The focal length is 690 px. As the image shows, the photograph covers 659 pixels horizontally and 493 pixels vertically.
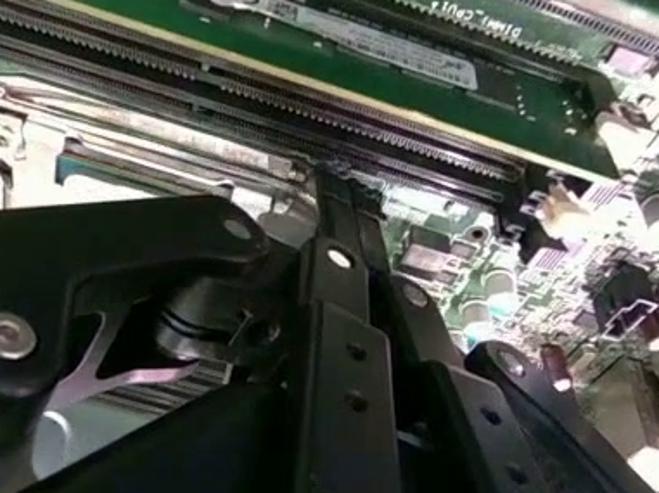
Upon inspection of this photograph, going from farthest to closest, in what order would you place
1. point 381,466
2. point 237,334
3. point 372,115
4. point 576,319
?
point 576,319
point 372,115
point 237,334
point 381,466

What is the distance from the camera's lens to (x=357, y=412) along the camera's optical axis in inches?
3.15

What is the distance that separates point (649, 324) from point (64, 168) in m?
0.15

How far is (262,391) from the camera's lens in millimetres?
86

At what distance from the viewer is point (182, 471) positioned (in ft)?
0.23

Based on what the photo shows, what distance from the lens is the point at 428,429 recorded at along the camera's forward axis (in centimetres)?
9.4

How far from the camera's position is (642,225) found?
166 mm

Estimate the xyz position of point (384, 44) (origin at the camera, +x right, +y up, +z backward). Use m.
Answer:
(0.009, 0.035, -0.119)

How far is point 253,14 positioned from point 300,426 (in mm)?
70

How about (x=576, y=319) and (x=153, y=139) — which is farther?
(x=576, y=319)

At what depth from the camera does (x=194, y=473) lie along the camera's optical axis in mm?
70

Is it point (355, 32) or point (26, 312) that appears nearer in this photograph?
point (26, 312)

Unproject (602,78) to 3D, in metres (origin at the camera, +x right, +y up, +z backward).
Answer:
(0.052, 0.032, -0.136)

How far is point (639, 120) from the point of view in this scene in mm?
134

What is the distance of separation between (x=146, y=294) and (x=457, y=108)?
0.191 feet

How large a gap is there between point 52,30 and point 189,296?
0.07 m

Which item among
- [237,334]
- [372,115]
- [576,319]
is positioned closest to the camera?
[237,334]

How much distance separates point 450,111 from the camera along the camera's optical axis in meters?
0.11

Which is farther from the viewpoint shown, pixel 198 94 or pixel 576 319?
pixel 576 319

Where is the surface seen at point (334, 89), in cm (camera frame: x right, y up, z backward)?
(0.1, 2.4, -10.7)

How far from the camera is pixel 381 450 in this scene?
0.08 meters

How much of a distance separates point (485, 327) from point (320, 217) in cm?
6.6
